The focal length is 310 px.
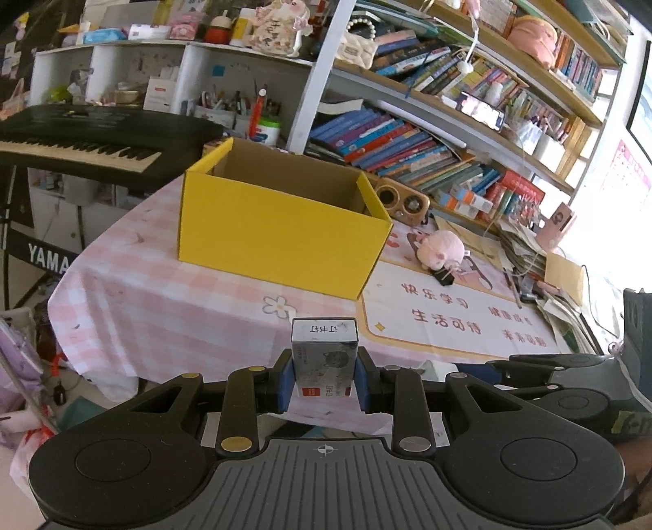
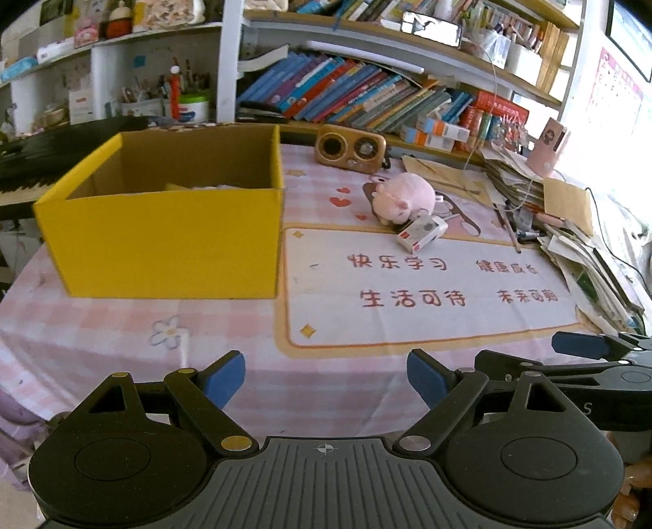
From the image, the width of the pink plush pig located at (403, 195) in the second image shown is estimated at 6 cm.
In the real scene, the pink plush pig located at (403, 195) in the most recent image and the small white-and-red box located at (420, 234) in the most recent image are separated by 6 cm, point to point.
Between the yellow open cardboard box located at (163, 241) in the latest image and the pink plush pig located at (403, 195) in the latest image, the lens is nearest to the yellow open cardboard box.
